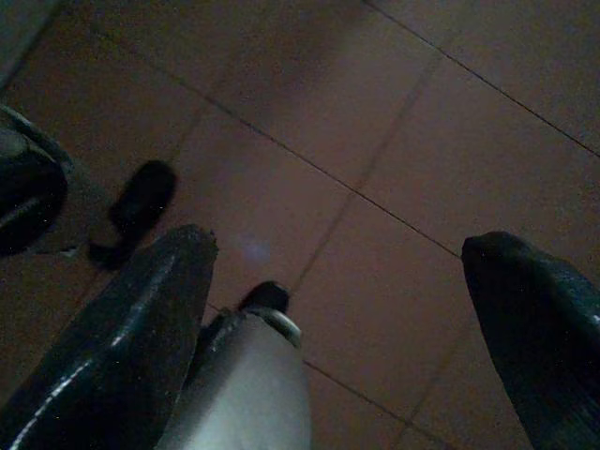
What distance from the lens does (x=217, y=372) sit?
0.154 metres

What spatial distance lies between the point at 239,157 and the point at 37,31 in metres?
0.363

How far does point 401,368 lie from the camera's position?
64.7 centimetres

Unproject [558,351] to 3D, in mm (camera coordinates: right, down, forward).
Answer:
(44, 23, 65)

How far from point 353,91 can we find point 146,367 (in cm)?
63.4

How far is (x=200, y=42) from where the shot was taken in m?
0.618

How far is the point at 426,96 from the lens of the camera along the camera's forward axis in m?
0.649

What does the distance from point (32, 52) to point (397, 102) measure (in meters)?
0.592

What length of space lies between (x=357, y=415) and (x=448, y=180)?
0.430 meters

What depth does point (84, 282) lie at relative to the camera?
2.010 feet

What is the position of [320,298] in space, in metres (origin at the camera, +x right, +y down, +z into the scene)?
(0.033, 0.135, 0.642)

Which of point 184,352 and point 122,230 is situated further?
point 122,230

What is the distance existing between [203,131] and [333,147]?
0.702ft

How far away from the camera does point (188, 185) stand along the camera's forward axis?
0.622 metres

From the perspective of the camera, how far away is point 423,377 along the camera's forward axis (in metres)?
0.651

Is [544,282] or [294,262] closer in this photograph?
[544,282]

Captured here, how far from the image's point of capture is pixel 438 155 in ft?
2.148

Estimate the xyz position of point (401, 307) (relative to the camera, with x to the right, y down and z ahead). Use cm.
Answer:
(17.3, 15.3, 64.9)

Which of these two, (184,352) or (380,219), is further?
(380,219)

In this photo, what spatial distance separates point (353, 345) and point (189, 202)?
36.3cm

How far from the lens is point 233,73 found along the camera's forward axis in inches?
24.47
